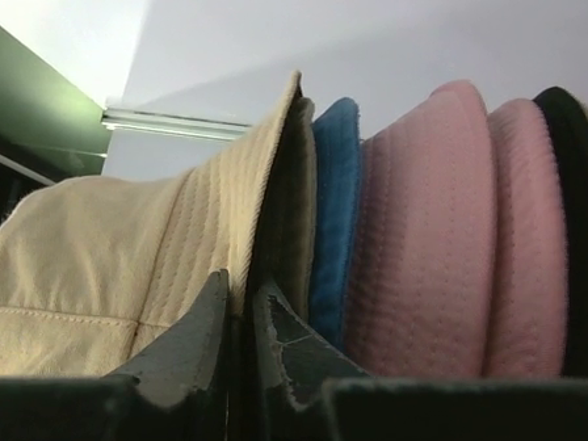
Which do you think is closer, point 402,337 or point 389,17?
point 402,337

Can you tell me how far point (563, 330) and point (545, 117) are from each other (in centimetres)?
7.0

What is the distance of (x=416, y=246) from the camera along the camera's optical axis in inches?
5.86

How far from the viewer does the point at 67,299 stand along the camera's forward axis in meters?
0.17

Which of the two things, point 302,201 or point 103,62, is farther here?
point 103,62

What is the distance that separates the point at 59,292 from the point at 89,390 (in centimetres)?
15.8

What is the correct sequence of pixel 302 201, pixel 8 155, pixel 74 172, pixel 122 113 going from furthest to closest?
pixel 74 172 > pixel 8 155 > pixel 122 113 > pixel 302 201

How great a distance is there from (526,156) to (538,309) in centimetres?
4.5

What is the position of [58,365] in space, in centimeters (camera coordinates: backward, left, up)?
(-16.4, 7.9, -4.9)

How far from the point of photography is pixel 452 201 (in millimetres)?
151

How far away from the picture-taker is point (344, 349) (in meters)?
0.14

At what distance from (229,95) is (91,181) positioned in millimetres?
645

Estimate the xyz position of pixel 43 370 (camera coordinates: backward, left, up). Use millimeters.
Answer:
(-165, 84, -51)

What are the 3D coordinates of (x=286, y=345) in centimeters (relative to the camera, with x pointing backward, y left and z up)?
(-9.1, 0.1, -2.2)

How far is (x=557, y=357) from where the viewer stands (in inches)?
4.80

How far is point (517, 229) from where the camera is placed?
14.0 centimetres

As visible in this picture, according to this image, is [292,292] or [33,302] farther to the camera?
[33,302]

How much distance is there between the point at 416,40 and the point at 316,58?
0.438 feet

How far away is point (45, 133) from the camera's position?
196.5 centimetres

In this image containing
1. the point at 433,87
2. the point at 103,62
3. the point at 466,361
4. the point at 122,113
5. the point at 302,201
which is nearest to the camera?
the point at 466,361

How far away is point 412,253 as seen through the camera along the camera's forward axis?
0.486 ft

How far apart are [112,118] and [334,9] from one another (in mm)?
650

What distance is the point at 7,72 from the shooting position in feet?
4.99
